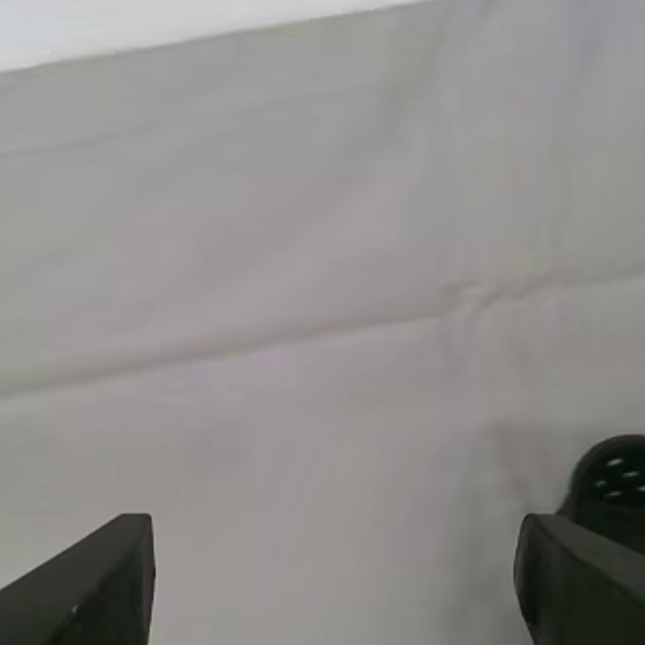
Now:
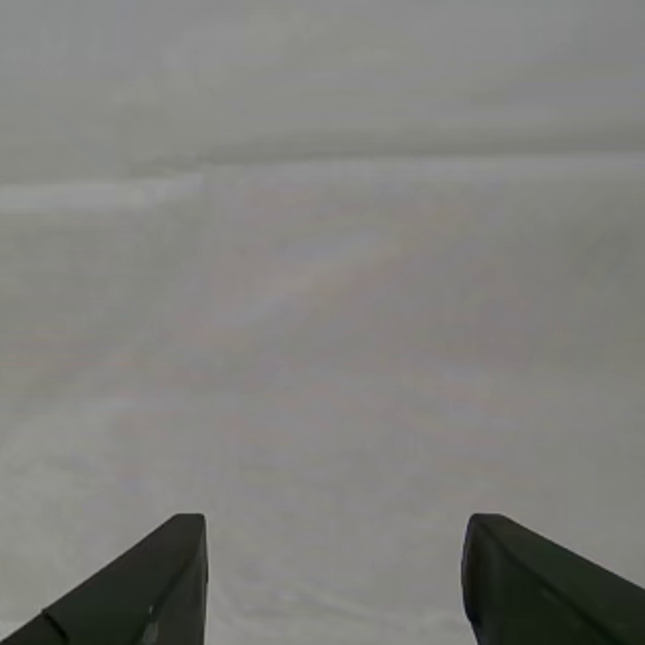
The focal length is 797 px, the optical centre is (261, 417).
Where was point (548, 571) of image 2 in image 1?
on the gripper
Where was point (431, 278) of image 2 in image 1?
[72, 477]
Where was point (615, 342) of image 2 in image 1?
[230, 510]
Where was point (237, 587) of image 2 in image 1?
out of view
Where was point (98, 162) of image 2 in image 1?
out of view
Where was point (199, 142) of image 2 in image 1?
out of view
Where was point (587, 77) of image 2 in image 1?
[191, 288]
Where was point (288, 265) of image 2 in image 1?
out of view
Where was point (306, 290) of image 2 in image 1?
out of view
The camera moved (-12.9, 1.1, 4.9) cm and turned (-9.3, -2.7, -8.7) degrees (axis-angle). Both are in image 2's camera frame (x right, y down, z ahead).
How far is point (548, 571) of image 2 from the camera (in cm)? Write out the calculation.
Match in image 1: it moves with the camera, so can't triangulate
Depth ~ 8.4 cm
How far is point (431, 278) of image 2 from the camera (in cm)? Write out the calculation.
Match in image 1: (72, 477)
Lens distortion: small
Corrected for the turn = (72, 477) rotated by (9.3, 2.7, 8.7) degrees = (114, 322)
Parallax in x = 114 - 431 = -317 px
Pixels from centre = 114 - 261 = -147 px
Depth = (focal length * move right - pixels from centre * move ahead) / parallax = (797 * (-12.9) - (-147) * 4.9) / (-317) = (-10281.3 - (-720.3)) / (-317) = -9561 / (-317) = 30.2 cm
